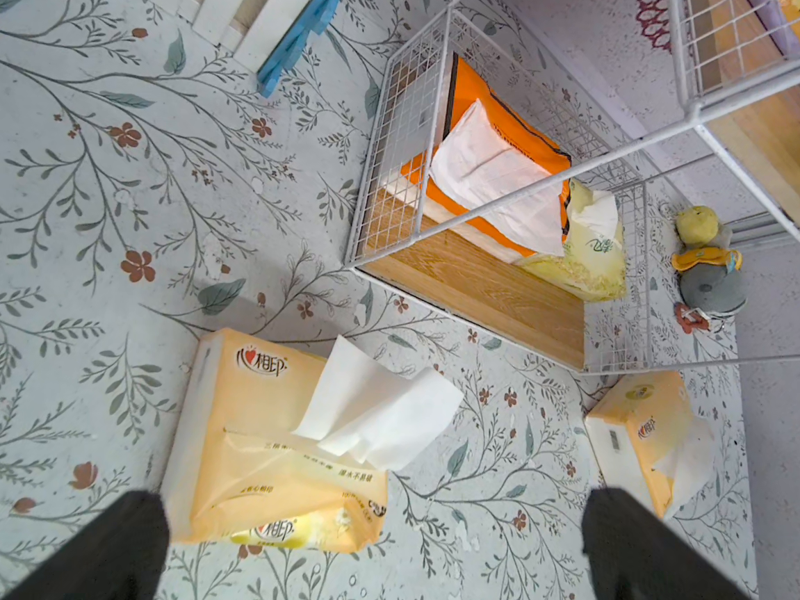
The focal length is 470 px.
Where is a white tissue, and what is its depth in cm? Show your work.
Location: (374, 417)
Edges: (318, 381), (436, 437)
Span in pixels = √((436 − 318)² + (437 − 381)²) = 131 px
Real span ≈ 7.1 cm
Depth = focal length × real span ÷ span in pixels = 470 × 7.1 ÷ 131 = 25.5 cm
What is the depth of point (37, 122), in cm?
25.6
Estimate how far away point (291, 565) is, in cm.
28.4
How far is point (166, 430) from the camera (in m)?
0.26
